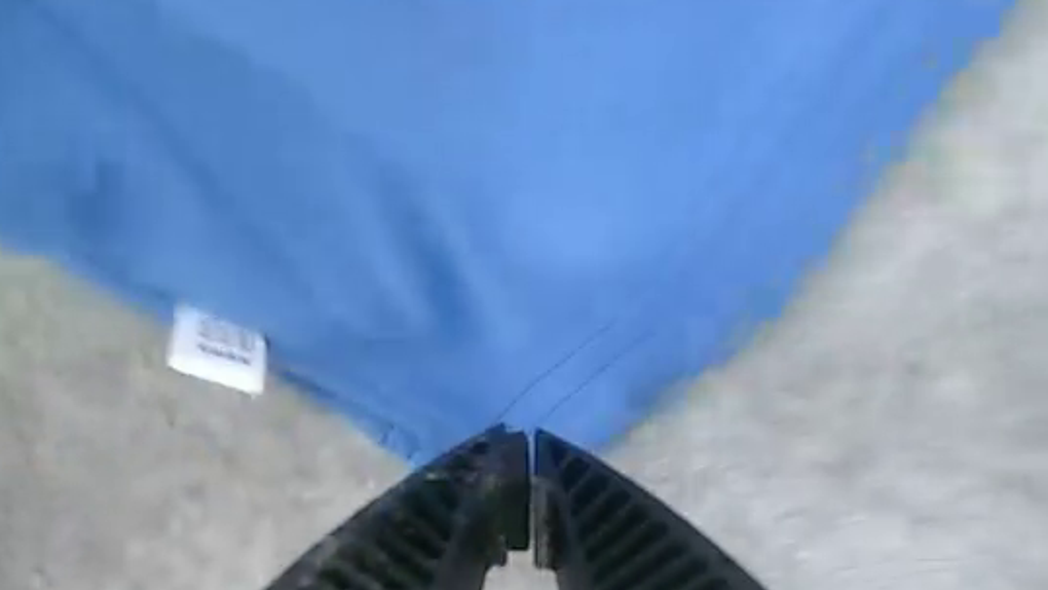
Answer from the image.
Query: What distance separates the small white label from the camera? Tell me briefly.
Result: The depth of the small white label is 0.177 m.
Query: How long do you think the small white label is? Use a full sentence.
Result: Based on the photo, the length of the small white label is estimated at 0.019 m.
